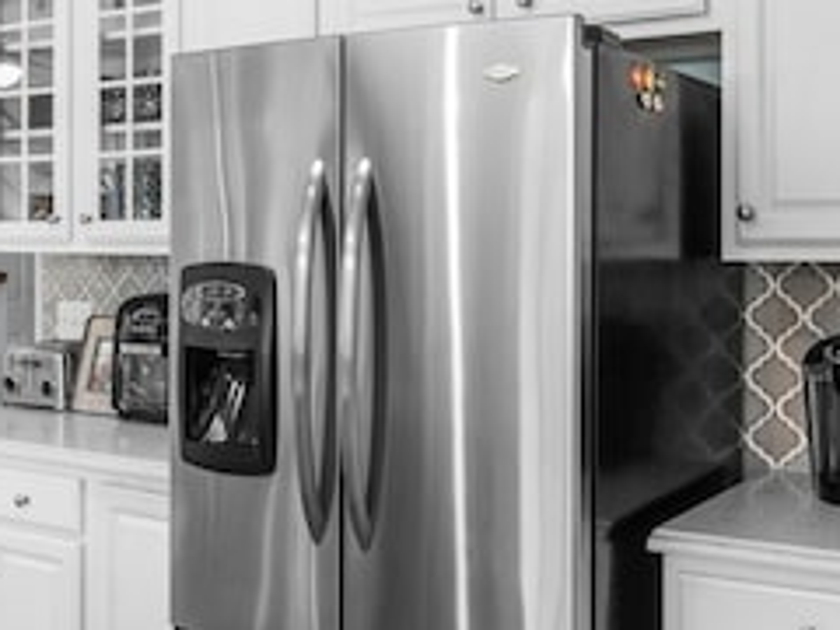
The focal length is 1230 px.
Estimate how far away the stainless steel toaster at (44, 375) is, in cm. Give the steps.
Endpoints: (2, 373), (75, 373)
Real span ≈ 21.3 cm
Span in pixels = 75 - 2 = 73 px
Distance = focal length · real span / span in pixels = 1230 · 21.3 / 73 = 358.9 cm
